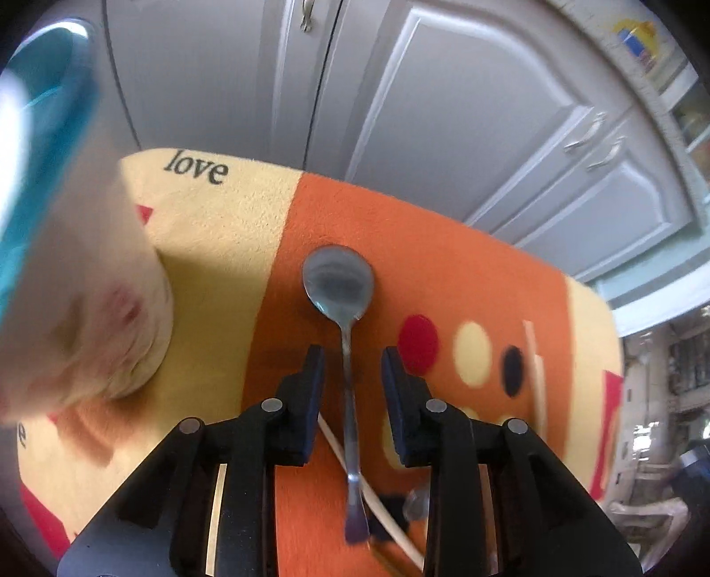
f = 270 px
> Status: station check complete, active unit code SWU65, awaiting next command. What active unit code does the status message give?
SWU65
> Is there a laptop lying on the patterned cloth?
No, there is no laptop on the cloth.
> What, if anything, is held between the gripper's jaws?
Nothing; the jaws are open
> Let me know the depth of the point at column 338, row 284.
That's 0.146 m.
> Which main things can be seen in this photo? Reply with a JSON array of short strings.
["spoon", "patterned cloth", "cabinets", "container with teal rim", "black gripper jaws"]
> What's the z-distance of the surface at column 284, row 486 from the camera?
About 0.109 m.
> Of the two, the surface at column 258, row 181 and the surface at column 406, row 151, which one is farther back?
The surface at column 406, row 151 is farther.
